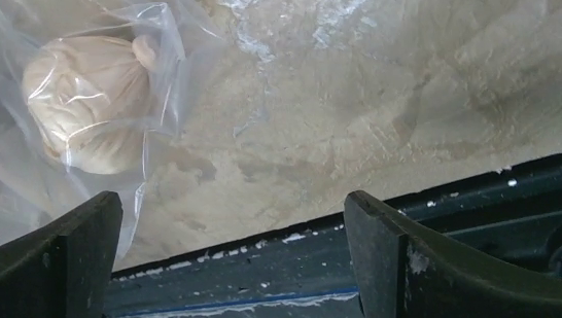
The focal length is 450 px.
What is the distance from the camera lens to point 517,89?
14.2 centimetres

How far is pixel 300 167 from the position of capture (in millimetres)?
200

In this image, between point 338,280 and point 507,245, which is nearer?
point 507,245

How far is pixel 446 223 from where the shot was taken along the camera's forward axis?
0.20 metres

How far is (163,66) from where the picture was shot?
15.9 centimetres

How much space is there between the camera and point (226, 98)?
0.17m

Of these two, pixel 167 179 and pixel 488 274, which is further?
pixel 167 179

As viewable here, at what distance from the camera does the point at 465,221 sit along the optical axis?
19.5 centimetres

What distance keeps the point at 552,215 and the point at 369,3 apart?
0.11 meters

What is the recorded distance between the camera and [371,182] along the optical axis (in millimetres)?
197

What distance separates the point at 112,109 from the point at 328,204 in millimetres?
113

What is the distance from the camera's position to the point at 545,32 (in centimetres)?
12.6

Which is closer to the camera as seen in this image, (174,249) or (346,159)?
(346,159)

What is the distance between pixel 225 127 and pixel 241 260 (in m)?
0.13

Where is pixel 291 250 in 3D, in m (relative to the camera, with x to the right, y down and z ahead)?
(0.006, 0.053, 0.262)

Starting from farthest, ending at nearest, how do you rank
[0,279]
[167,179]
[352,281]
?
[352,281] > [167,179] > [0,279]

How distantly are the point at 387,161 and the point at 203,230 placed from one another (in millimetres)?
136

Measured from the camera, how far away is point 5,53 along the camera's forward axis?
0.17 m

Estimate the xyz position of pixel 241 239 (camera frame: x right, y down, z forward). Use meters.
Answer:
(-0.025, 0.049, 0.273)

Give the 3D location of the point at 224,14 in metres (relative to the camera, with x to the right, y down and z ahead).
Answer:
(-0.018, -0.047, 0.142)

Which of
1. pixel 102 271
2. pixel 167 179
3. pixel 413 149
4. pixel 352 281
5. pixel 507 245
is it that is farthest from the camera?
pixel 352 281

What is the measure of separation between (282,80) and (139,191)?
0.426 ft

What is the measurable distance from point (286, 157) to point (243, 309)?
201 mm
